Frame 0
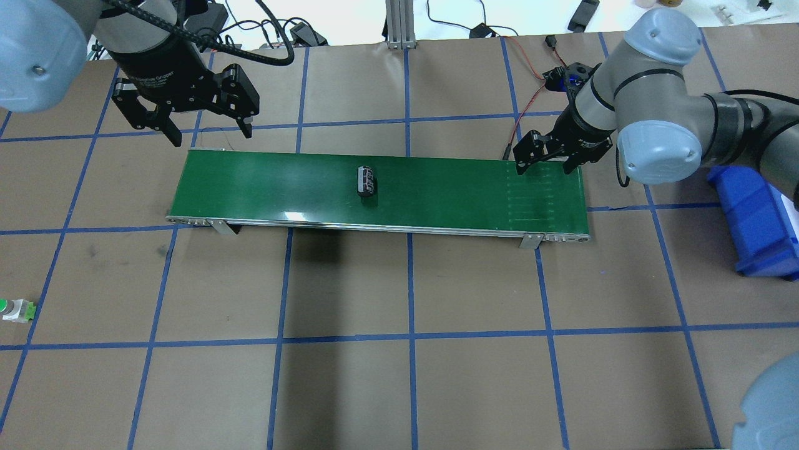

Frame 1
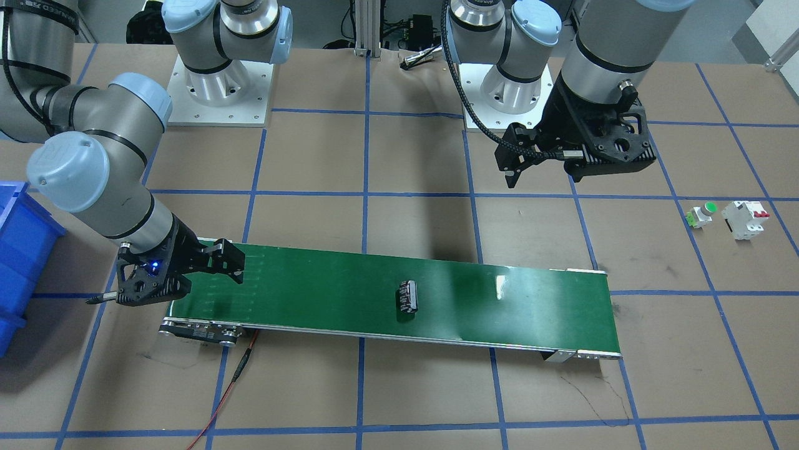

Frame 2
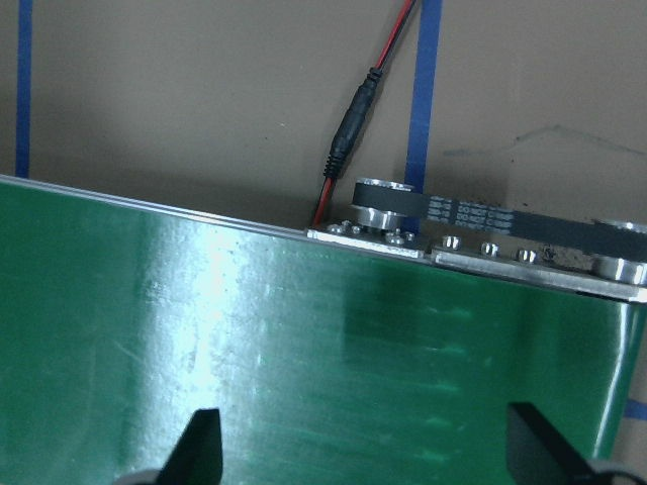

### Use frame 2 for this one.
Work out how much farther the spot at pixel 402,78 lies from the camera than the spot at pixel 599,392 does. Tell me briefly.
Close to 0.072 meters.

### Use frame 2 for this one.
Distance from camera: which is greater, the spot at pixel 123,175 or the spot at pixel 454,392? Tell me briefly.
the spot at pixel 123,175

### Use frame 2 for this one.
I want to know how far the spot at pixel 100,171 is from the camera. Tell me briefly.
0.282 meters, roughly.

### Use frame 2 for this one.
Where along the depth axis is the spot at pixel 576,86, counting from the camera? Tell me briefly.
0.225 meters, roughly.

